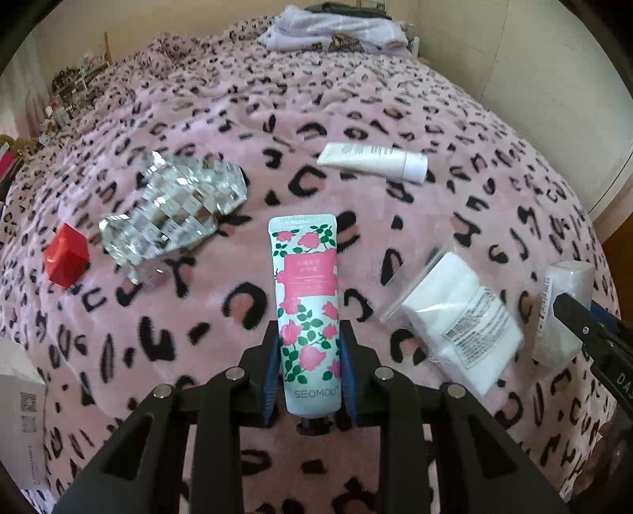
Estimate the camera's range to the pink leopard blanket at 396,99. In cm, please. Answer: It's roughly 32.0 cm from the lens.
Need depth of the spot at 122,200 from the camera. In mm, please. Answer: Around 220 mm.
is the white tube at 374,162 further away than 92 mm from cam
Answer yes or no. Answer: Yes
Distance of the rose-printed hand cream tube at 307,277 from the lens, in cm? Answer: Estimated at 11.3 cm.
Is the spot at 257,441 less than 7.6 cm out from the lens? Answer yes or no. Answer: No
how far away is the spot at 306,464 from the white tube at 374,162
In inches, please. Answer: Just about 9.7 in.
